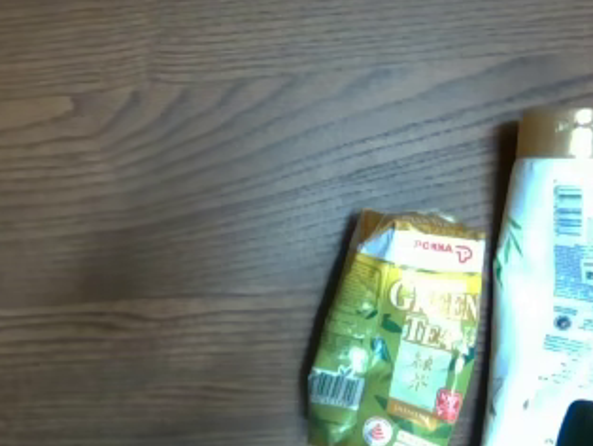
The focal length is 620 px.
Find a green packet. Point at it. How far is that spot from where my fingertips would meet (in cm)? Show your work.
Where the fingertips would meet: pixel (218, 435), depth ≈ 9.5 cm
Green packet: pixel (391, 375), depth ≈ 31.0 cm
Ahead = object depth − fingertip depth = 31.0 − 9.5 = 21.5 cm
Right of the fingertips ≈ 8.6 cm
Down from the fingertips ≈ 4.6 cm
Distance = √(ahead² + right² + down²) = √(21.5² + 8.6² + 4.6²) = 23.6 cm
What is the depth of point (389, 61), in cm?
35.7
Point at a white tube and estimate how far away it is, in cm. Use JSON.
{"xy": [558, 261], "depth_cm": 30.5}
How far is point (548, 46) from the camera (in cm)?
35.2
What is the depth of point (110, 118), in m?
0.36
